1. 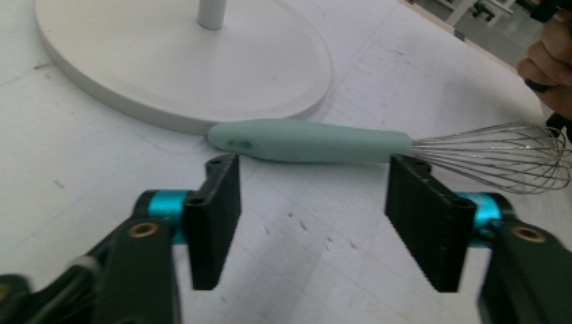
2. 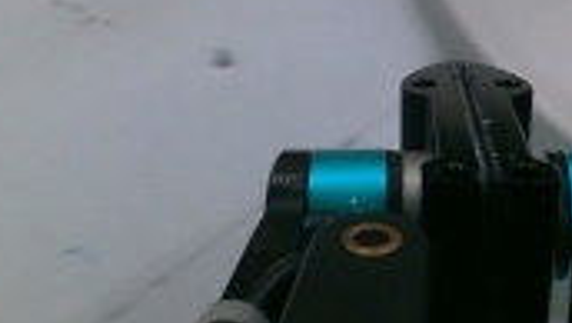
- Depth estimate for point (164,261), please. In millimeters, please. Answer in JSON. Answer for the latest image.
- {"answer_mm": 163}
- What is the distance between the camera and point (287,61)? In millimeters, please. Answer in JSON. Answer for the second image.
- {"answer_mm": 191}
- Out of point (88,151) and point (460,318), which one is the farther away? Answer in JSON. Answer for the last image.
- {"answer": "point (88,151)"}
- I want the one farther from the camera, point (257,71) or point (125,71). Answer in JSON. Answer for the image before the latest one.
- {"answer": "point (257,71)"}
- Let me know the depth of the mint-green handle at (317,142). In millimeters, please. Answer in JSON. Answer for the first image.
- {"answer_mm": 173}
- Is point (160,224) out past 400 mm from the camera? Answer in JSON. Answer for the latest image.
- {"answer": false}
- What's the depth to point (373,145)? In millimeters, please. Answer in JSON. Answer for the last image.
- {"answer_mm": 180}
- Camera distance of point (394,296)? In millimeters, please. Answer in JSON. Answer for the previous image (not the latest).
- {"answer_mm": 153}
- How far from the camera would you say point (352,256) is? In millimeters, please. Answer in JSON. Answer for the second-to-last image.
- {"answer_mm": 159}
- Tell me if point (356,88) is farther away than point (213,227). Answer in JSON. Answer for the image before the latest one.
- {"answer": true}
